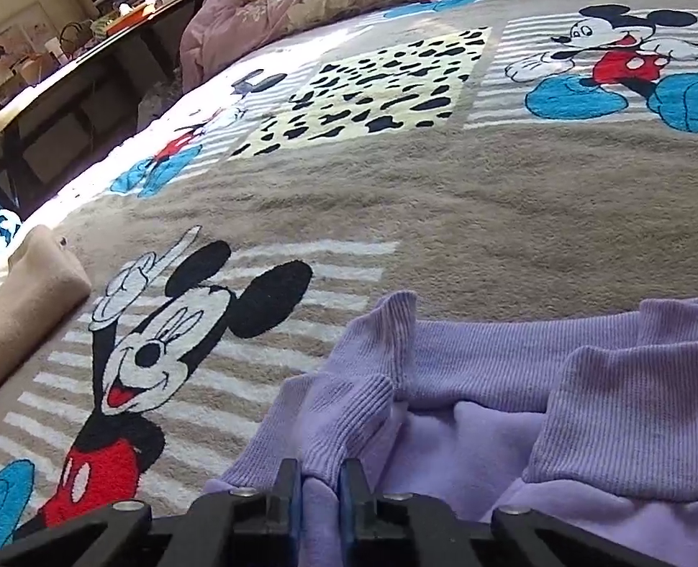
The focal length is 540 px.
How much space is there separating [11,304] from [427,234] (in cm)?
41.2

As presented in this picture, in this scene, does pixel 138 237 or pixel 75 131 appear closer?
pixel 138 237

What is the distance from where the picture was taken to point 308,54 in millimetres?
862

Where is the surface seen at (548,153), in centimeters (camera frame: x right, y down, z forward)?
(14.0, -9.3, 35.2)

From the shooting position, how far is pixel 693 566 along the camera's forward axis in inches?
4.72

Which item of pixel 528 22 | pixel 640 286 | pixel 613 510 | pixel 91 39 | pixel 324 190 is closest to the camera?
pixel 613 510

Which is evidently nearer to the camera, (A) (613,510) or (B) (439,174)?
(A) (613,510)

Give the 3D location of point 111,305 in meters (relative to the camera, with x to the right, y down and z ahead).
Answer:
(-0.209, 0.016, 0.443)

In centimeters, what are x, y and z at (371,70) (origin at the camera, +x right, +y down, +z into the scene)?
(3.2, -28.4, 67.3)

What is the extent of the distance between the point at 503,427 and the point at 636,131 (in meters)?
0.26

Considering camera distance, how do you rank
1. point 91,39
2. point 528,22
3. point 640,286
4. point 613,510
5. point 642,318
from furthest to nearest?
point 91,39
point 528,22
point 640,286
point 642,318
point 613,510

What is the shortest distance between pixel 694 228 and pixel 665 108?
0.507ft

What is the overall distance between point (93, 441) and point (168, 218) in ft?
0.95

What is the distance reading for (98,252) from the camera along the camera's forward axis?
0.56 metres

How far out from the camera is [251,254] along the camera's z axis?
397 mm

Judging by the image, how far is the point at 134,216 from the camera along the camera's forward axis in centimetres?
58.5

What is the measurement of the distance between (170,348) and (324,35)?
0.79 meters

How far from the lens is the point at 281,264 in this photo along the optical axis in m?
0.37

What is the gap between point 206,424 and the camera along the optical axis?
0.900 ft

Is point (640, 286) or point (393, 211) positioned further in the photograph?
point (393, 211)

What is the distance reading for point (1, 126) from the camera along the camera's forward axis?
3.430ft

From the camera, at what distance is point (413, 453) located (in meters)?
0.20

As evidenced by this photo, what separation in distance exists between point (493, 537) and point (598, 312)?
0.604ft
